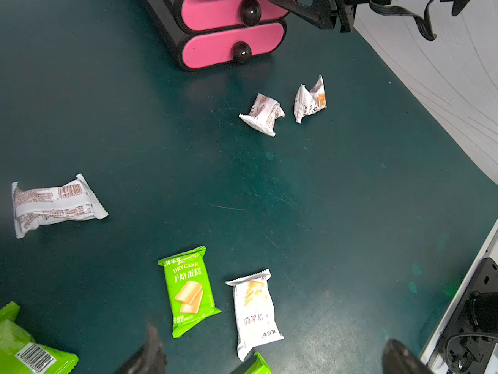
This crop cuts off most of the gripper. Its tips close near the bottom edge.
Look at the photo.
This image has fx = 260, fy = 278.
Operator: how far is the hot-pink drawer fronts at (207, 46) in front of gripper along the direction its pointing
Measure in millimetres.
Robot: 356 mm
Operator: lateral offset of the hot-pink drawer fronts at (207, 46) from the end effector's fingertips. Measure in millimetres.
Robot: 96 mm to the left
Operator: The hot-pink drawer fronts at (207, 46): how far above or below the gripper axis, as the wrist camera sees it in millimetres?
Robot: 116 mm up
